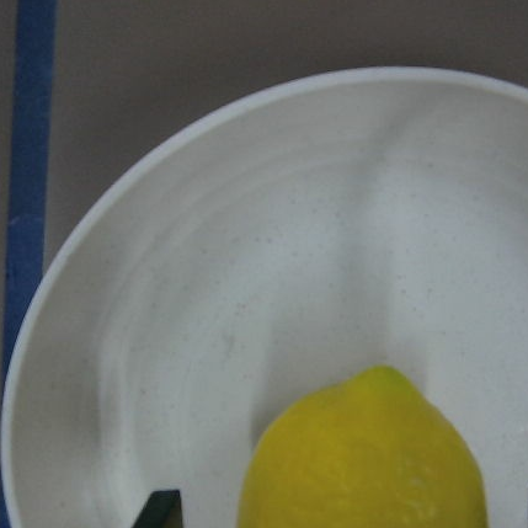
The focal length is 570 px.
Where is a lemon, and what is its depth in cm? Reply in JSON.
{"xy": [363, 491], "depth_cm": 11.8}
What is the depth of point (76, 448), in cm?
15.8
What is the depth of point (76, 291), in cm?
14.2
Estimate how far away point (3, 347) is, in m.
0.17
